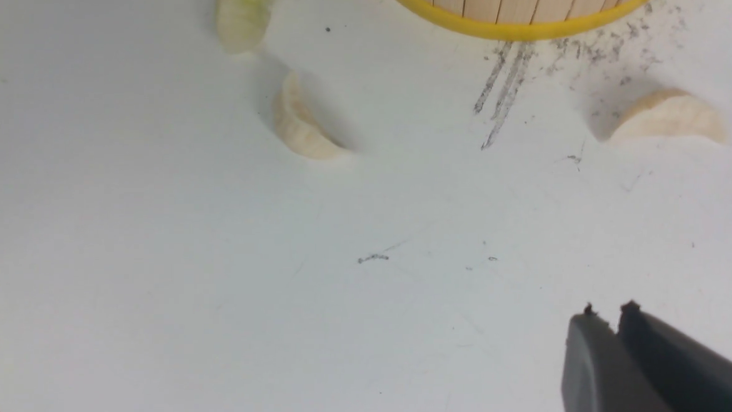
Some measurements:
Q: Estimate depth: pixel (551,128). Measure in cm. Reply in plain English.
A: Looks like 31.1 cm.
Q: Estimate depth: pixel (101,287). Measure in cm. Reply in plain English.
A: Looks like 31.5 cm.
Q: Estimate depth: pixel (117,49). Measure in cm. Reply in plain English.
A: Looks like 35.0 cm.
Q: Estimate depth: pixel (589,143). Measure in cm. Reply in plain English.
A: Looks like 30.7 cm.
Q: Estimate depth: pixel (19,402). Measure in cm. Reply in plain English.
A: Looks like 30.4 cm.
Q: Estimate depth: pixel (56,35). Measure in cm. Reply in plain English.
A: Looks like 35.7 cm.
